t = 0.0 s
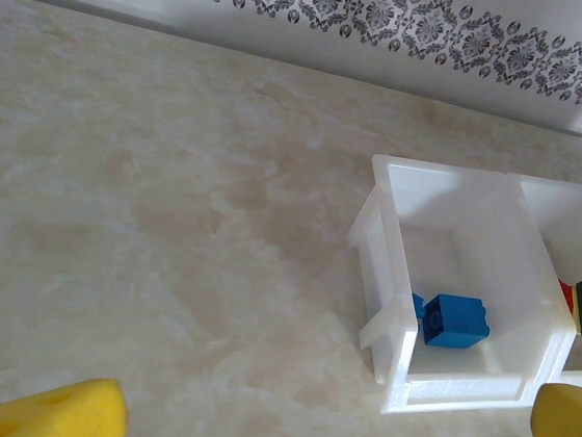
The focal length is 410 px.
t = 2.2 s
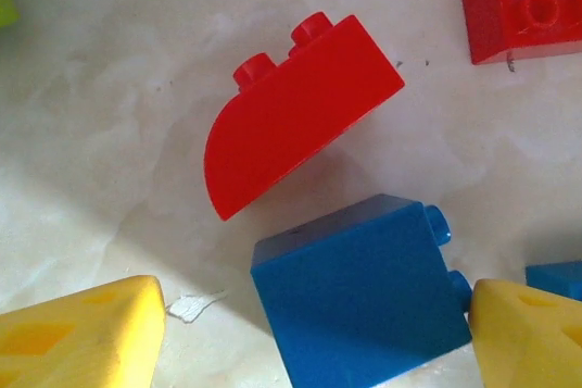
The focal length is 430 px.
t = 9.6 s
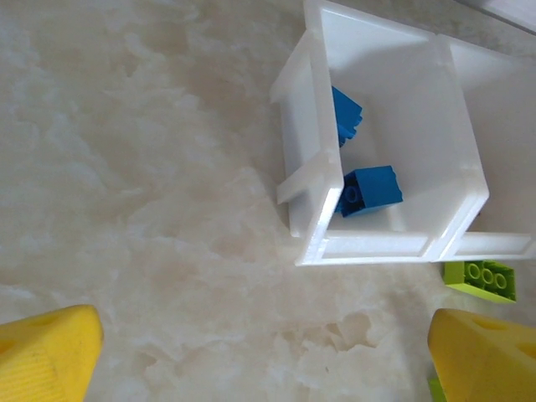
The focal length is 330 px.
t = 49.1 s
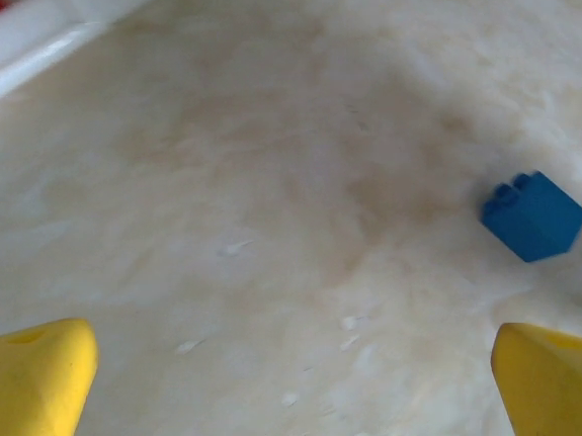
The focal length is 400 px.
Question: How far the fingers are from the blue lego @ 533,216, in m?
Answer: Straight-line range from the fingertips to the blue lego @ 533,216: 0.190 metres.

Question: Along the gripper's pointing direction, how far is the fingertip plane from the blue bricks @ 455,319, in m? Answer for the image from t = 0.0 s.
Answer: Counting only the direction the gripper points, the blue bricks @ 455,319 is ahead of the jaw tips by 0.189 metres.

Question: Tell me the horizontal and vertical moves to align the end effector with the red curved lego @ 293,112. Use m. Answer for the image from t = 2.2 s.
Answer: To face the red curved lego @ 293,112 head-on, the hand should translate 0.005 metres left and 0.039 metres up.

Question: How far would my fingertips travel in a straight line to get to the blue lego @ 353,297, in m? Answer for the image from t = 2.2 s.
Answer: From the end effector fingertips to the blue lego @ 353,297 it is 0.010 metres.

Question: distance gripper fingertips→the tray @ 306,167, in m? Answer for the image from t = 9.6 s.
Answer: From the end effector fingertips to the tray @ 306,167 it is 0.139 metres.

